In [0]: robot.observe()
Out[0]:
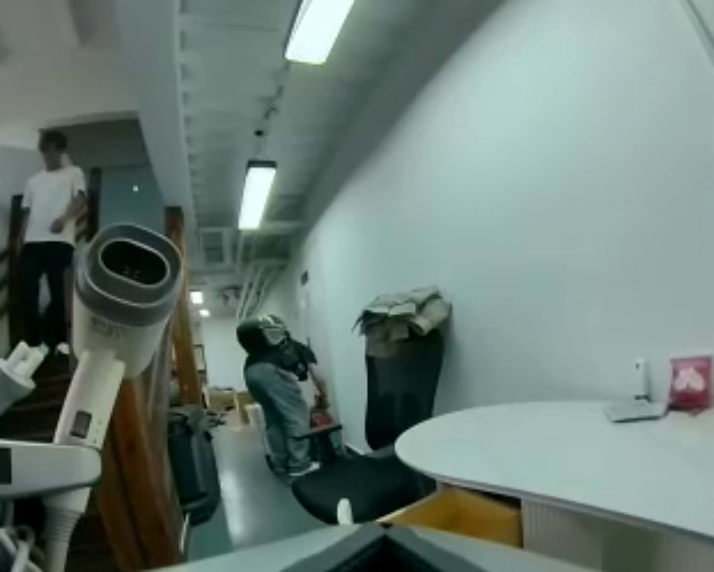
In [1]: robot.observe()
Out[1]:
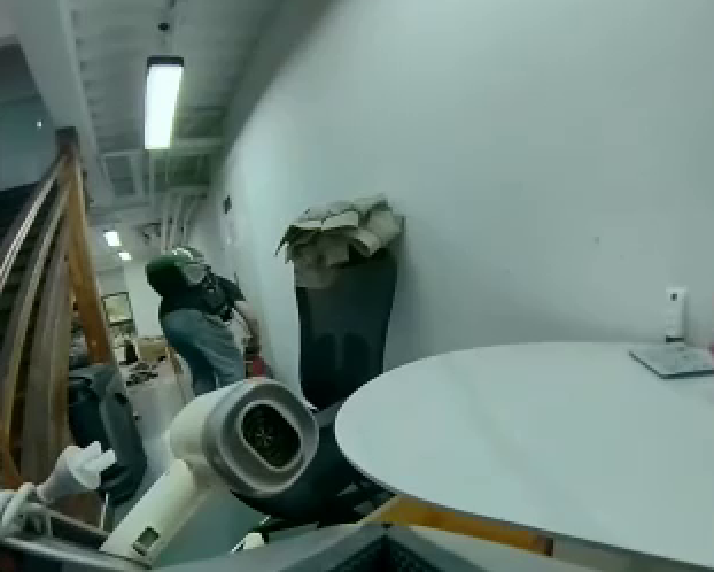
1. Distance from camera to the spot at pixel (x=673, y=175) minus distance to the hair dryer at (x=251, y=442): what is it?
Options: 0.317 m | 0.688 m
0.317 m
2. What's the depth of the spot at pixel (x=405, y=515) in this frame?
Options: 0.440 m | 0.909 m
0.440 m
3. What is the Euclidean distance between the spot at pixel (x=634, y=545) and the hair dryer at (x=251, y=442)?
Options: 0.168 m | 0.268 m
0.268 m
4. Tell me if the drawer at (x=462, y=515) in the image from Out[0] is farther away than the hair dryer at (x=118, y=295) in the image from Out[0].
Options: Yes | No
Yes
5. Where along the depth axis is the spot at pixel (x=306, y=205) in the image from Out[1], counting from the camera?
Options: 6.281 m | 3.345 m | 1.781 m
1.781 m
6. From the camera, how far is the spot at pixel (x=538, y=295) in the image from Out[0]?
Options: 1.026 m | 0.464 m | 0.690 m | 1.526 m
1.026 m
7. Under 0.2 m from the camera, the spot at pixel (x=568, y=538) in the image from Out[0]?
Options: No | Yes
No
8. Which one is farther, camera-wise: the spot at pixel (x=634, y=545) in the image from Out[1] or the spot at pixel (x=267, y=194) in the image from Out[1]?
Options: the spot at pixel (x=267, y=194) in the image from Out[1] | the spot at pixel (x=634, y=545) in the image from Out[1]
the spot at pixel (x=267, y=194) in the image from Out[1]
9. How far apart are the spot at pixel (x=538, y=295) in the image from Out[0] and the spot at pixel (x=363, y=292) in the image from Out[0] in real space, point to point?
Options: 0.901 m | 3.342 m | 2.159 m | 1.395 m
1.395 m
